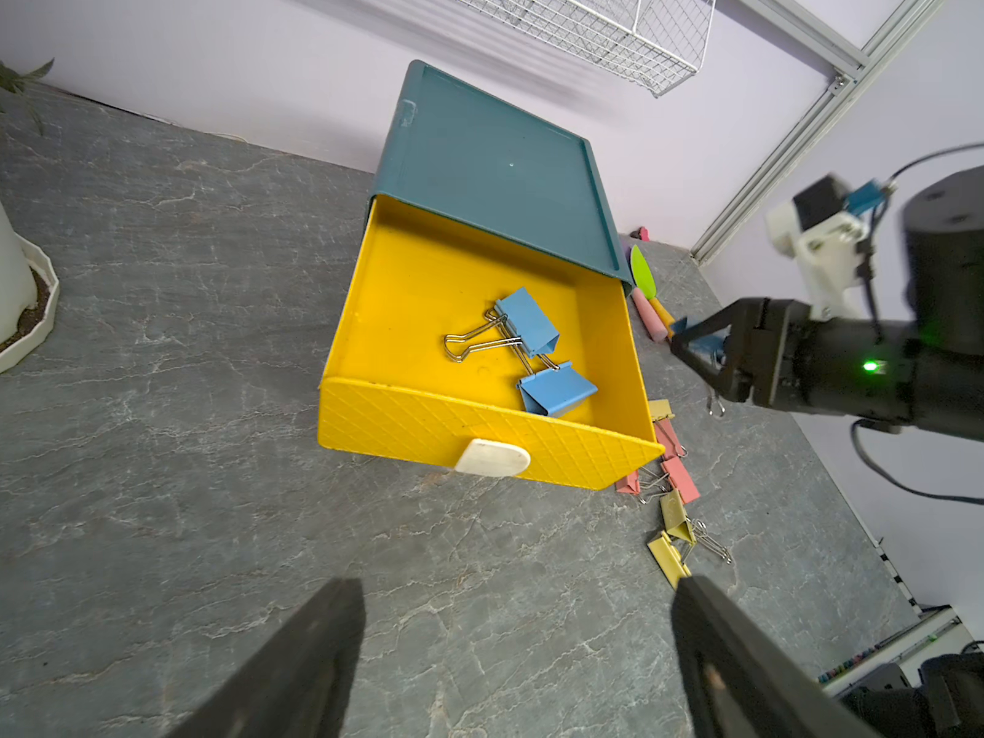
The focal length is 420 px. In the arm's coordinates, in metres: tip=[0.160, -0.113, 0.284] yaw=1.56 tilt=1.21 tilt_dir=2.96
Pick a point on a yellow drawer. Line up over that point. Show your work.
Yellow drawer: at (409, 403)
Where the gripper would land: (349, 691)
Gap right in the image ≈ -0.021 m (as if seen from straight overhead; perspective puts the point's pixel right of the landing spot)
Gap up in the image ≈ 0.087 m
Image right, in the arm's axes = (cos(yaw), sin(yaw)) = (cos(1.56), sin(1.56)) = (0.011, 1.000)
Image up, in the arm's axes = (-sin(yaw), cos(yaw)) = (-1.000, 0.011)
Move = gap right × image right + gap up × image up = -0.021 × (0.011, 1.000) + 0.087 × (-1.000, 0.011) = (-0.087, -0.020) m
Target = tip + move = (0.160, -0.113) + (-0.087, -0.020) = (0.073, -0.133) m
Length of the move = √((-0.087)² + (-0.020)²) = 0.089 m
Already lined up (within 0.02 m)? 0.089 ≥ 0.02, so no
